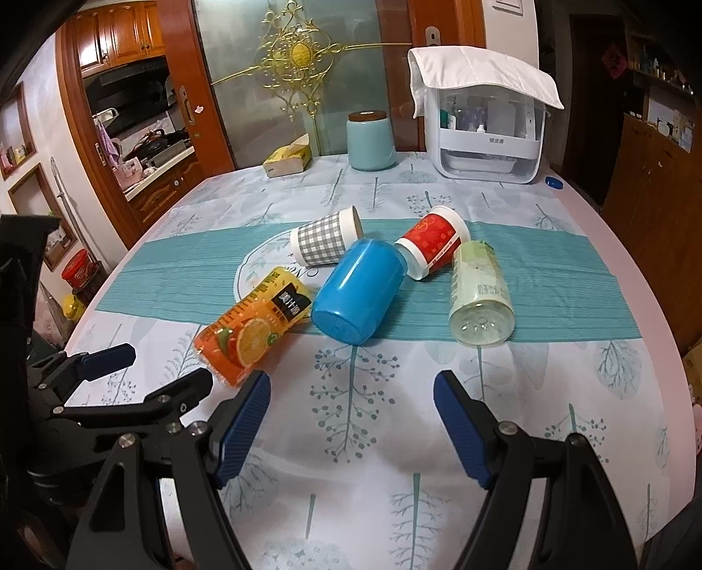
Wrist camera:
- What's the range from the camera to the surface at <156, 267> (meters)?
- 0.437 m
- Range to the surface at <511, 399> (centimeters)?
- 20.8 cm
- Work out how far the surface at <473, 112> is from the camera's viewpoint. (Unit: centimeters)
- 39.6 cm
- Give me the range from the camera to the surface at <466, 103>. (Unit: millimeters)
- 381 mm
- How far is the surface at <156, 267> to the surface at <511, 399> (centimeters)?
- 61.4 cm
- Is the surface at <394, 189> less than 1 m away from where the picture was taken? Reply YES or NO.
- YES
